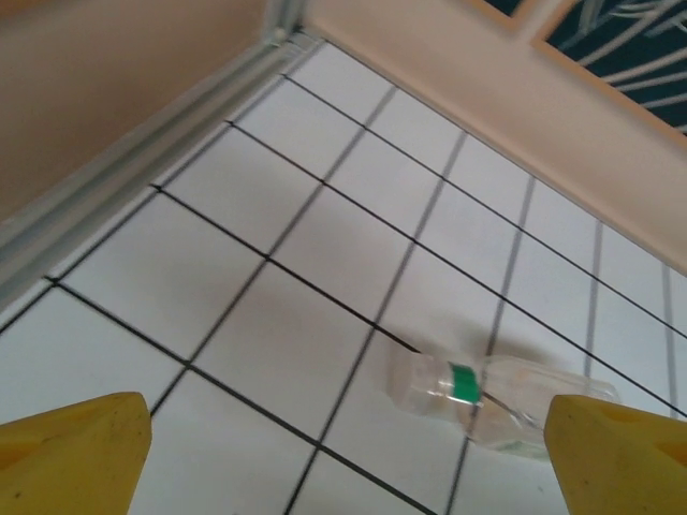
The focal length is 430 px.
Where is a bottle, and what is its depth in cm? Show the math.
Pixel: (499, 402)
Edge pixels: (487, 447), (510, 356)
Size in the image = √((510 − 487)² + (447 − 356)²) = 94 px
Real size ≈ 7.0 cm
Depth = focal length × real size ÷ size in the image = 430 × 7.0 ÷ 94 = 32.0 cm
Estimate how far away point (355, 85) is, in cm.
48.3
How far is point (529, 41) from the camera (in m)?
0.453
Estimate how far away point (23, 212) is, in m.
0.278
